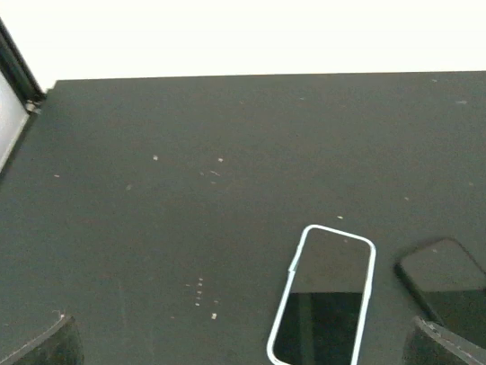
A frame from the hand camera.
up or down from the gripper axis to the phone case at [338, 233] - Down.
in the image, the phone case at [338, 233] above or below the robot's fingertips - Above.
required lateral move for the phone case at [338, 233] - Right.
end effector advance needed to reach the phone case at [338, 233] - 261 millimeters.
